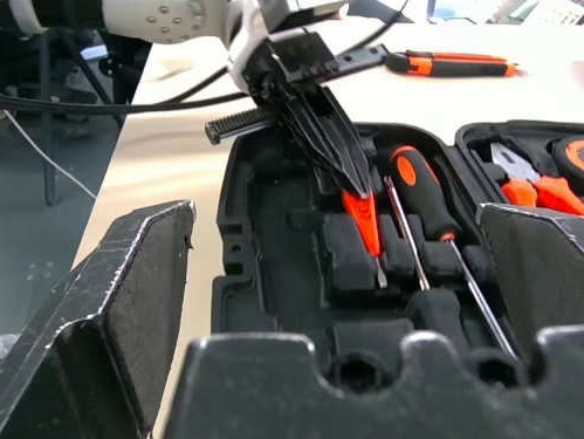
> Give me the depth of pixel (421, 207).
~0.257 metres
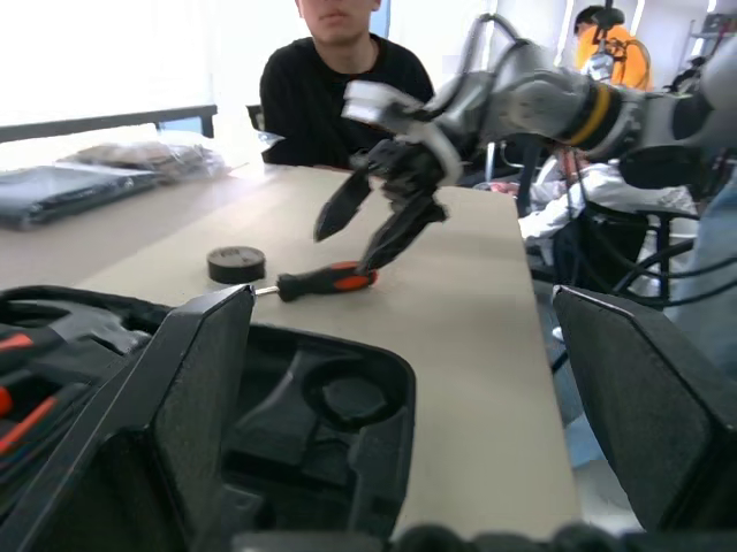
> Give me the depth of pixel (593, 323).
~0.088 metres
